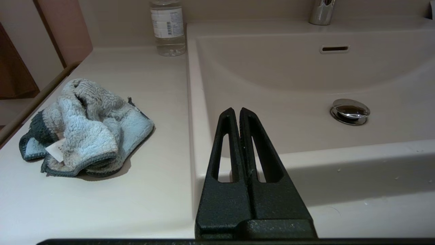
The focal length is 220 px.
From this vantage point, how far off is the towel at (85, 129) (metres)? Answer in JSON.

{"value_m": 0.209}

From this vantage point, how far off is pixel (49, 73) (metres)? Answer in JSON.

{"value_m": 0.519}

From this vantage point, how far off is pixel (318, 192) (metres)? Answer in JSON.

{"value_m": 0.189}

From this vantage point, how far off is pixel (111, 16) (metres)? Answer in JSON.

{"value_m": 0.473}

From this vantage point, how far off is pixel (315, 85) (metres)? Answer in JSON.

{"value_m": 0.471}

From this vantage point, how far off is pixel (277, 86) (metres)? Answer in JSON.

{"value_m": 0.464}

